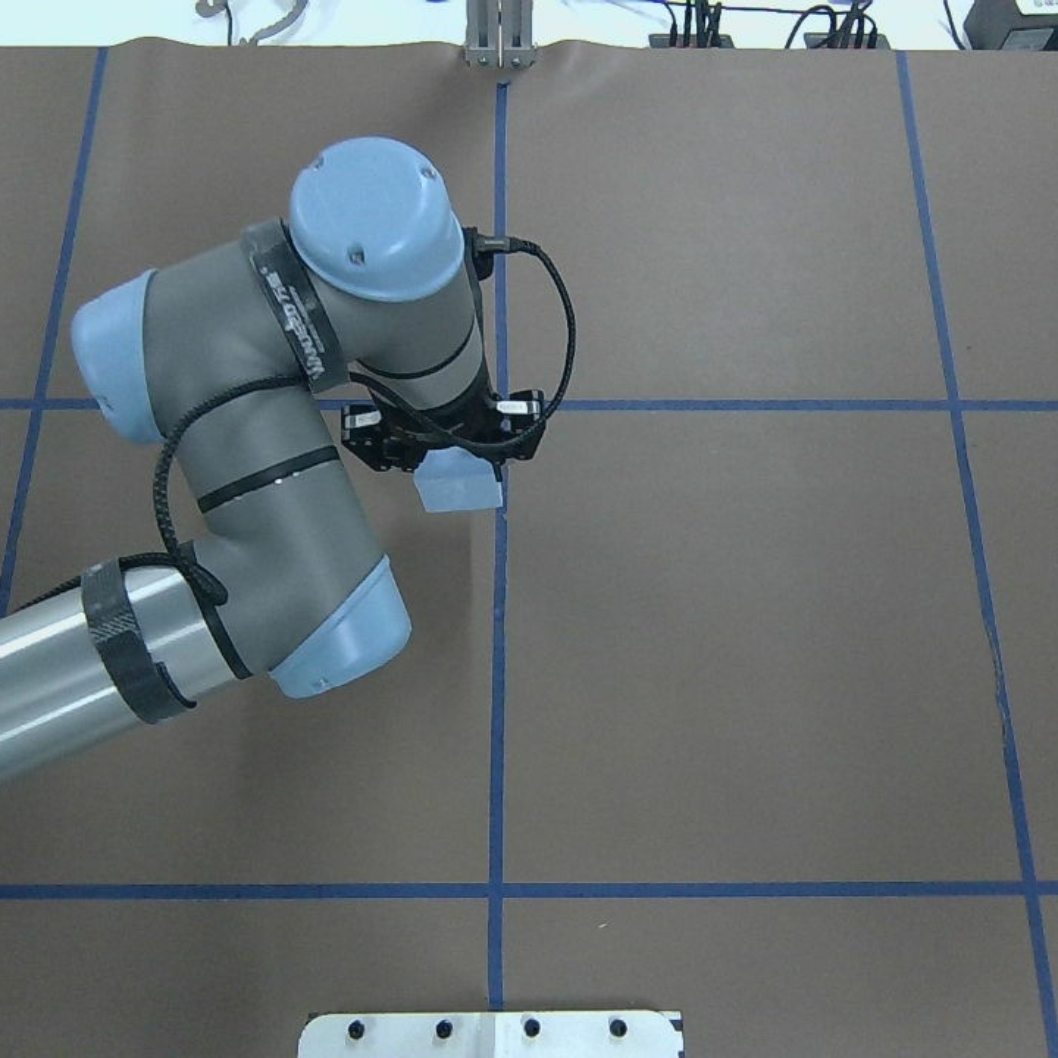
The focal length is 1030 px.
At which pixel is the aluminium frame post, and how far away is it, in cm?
(498, 33), 99.2 cm
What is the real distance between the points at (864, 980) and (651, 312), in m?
0.573
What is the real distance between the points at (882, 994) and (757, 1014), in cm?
9.2
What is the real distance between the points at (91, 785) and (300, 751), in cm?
15.9
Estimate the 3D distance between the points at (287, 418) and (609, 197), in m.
0.585
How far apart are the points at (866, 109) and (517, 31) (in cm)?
35.3
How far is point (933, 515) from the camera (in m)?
0.864
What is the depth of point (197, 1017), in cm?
72.4
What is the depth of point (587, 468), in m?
0.880
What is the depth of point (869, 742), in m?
0.800
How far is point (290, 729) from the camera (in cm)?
79.7
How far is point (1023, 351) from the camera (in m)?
0.927
